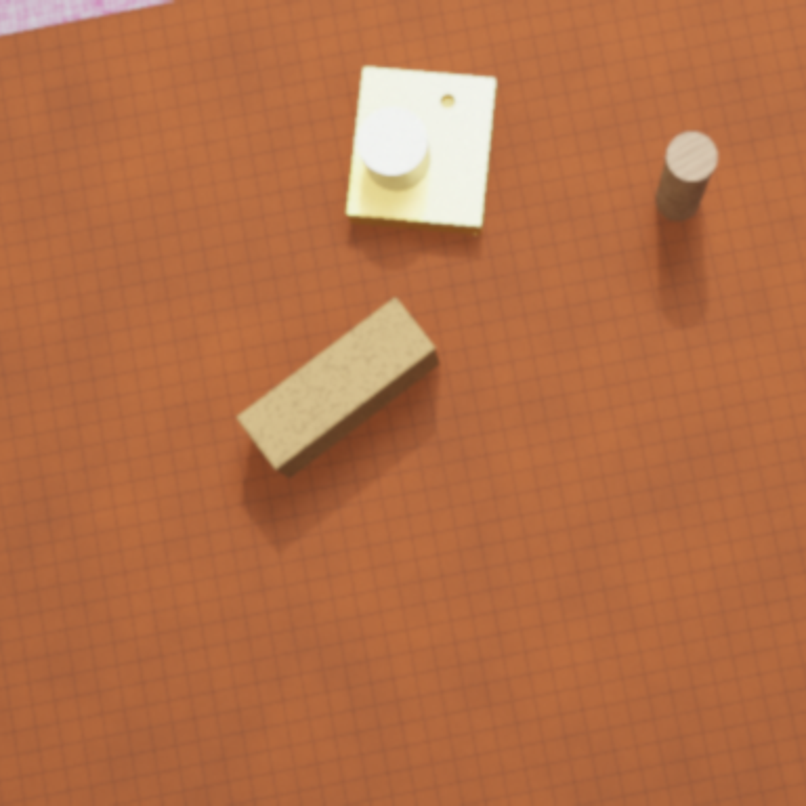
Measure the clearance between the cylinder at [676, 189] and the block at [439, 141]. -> ~10 cm
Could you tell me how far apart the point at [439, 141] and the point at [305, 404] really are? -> ~18 cm
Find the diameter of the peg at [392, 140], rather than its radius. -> ~4 cm
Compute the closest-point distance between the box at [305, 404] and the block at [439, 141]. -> ~5 cm
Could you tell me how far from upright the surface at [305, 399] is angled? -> ~90 degrees
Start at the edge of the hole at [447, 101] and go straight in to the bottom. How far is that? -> ~1 cm
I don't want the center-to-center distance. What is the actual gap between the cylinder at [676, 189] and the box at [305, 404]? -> ~16 cm
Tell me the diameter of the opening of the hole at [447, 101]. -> ~1 cm
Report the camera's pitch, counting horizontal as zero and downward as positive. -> ~81 degrees
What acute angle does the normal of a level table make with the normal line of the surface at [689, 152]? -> ~0 degrees
